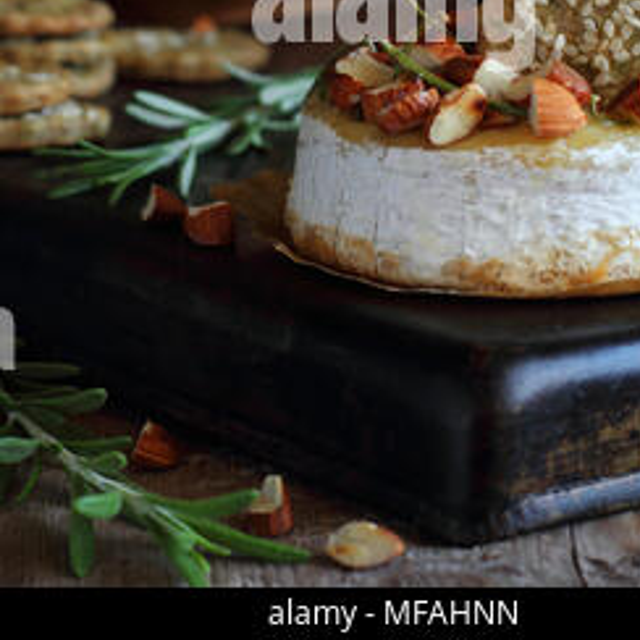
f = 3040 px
Seen from the camera, the sliced almond piece at x=363, y=546 lies at a depth of 0.672 m.
The breadth of the sliced almond piece at x=363, y=546 is about 0.010 m.
The longest visible dimension of the sliced almond piece at x=363, y=546 is 0.017 m.
